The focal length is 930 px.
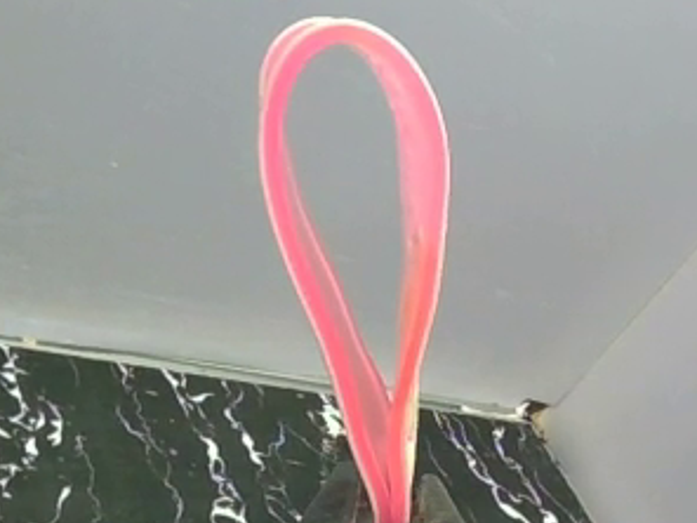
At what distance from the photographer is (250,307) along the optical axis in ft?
2.299

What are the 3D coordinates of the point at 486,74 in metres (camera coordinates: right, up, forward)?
(0.096, 0.128, 0.657)

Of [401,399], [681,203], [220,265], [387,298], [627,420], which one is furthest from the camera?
[627,420]

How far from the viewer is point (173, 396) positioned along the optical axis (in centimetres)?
64.2

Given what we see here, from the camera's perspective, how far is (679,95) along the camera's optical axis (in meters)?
0.729

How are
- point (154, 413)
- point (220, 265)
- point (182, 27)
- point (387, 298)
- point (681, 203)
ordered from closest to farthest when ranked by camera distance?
point (182, 27)
point (154, 413)
point (220, 265)
point (387, 298)
point (681, 203)

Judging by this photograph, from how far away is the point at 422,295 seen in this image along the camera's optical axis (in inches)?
4.30

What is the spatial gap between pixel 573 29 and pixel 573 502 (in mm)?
413

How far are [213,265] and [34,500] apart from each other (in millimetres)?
219

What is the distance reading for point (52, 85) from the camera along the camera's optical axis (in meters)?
0.548

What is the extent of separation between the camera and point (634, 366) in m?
0.878

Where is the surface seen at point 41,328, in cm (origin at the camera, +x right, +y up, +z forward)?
(-20.4, -4.6, 62.5)

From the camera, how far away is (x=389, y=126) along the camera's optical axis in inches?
25.67

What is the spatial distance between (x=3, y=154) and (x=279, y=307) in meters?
0.233

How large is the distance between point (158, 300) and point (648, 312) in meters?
0.478

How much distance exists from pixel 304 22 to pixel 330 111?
73 mm

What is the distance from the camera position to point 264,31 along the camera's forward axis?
22.78 inches

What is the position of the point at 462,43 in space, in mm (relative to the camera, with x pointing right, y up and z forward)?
(77, 143, 635)

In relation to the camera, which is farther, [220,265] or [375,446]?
[220,265]

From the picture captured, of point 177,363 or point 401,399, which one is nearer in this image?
point 401,399

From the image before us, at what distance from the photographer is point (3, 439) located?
53.1 centimetres

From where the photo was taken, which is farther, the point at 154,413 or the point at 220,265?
the point at 220,265

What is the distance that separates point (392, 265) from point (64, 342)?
25.4 centimetres
